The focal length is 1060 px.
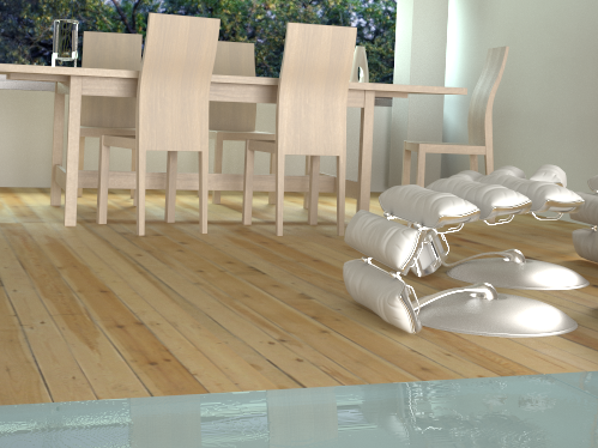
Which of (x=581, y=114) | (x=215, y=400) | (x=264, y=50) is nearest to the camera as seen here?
(x=215, y=400)

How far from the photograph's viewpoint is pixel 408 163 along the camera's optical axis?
6351mm

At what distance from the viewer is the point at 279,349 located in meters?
2.80

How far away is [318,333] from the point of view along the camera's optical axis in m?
3.00

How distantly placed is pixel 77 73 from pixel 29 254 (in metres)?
1.10

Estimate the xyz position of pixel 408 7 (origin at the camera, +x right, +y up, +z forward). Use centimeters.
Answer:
(77, 153, 743)

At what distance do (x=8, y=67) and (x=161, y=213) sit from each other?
1315 millimetres

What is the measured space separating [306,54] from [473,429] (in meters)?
3.10

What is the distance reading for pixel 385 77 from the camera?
8268mm

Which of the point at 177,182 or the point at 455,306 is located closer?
the point at 455,306

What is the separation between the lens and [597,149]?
607cm

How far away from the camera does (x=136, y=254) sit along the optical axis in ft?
14.1

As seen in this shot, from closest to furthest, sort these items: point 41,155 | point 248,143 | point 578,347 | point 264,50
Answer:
point 578,347 → point 248,143 → point 41,155 → point 264,50

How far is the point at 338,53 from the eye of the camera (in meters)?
5.07

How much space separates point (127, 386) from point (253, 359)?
39 cm

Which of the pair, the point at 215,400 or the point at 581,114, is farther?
the point at 581,114

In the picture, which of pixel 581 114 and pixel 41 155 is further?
pixel 41 155

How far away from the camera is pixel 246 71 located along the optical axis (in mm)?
6915

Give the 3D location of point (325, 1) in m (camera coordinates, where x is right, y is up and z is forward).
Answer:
(0.20, 1.70, 8.02)

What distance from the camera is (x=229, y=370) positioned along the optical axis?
8.40 ft

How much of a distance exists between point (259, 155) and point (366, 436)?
5.53 m

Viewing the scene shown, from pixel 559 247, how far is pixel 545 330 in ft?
6.85

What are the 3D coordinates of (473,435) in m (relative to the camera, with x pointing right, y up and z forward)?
(0.35, -0.42, 2.14)
